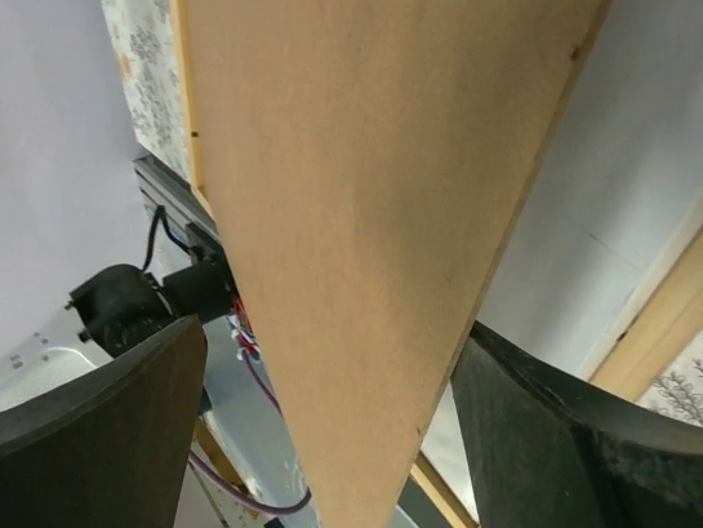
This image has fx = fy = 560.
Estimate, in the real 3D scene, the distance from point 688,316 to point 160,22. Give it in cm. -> 48.2 centimetres
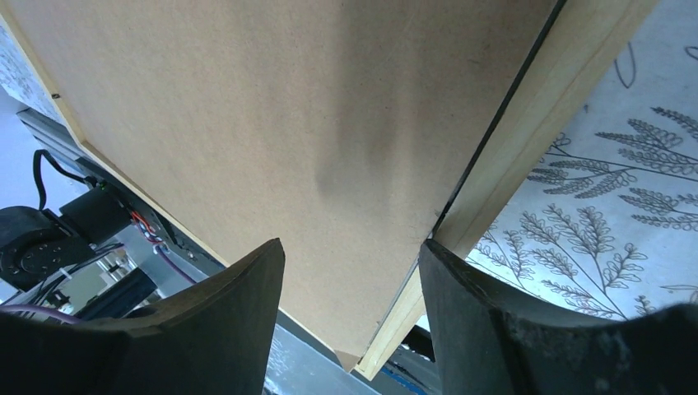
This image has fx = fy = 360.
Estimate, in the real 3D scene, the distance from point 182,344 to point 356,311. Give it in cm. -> 17.9 centimetres
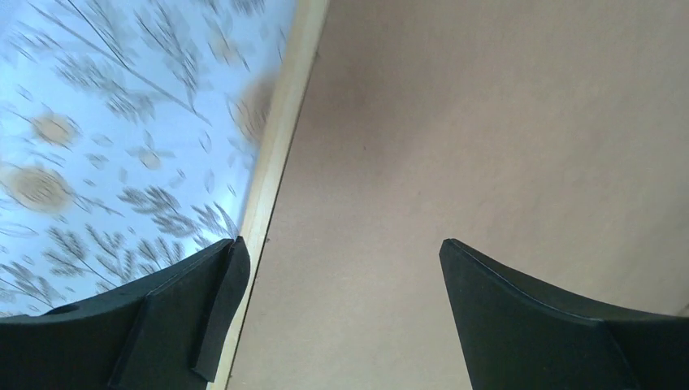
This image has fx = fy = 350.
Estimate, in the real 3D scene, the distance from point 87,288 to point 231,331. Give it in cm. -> 9.8 centimetres
